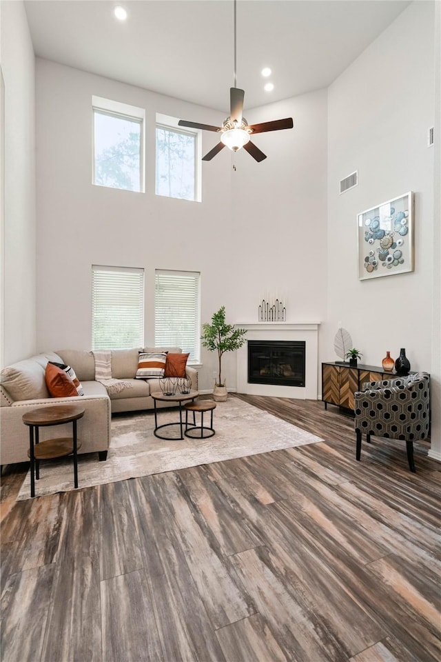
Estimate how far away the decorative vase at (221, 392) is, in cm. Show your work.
Opposite edges: (216, 383), (216, 402)
True size ≈ 33.8 cm
Size in pixels = 402 - 383 = 19 px
Focal length ≈ 330 px
Distance = focal length * true size / size in pixels = 330 * 33.8 / 19 = 587.1 cm
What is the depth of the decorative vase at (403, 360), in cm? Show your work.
Opposite edges: (402, 348), (402, 376)
True size ≈ 35.0 cm
Size in pixels = 376 - 348 = 28 px
Distance = focal length * true size / size in pixels = 330 * 35.0 / 28 = 412.5 cm
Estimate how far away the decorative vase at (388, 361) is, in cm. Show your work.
Opposite edges: (388, 351), (388, 372)
True size ≈ 27.3 cm
Size in pixels = 372 - 351 = 21 px
Distance = focal length * true size / size in pixels = 330 * 27.3 / 21 = 429.0 cm
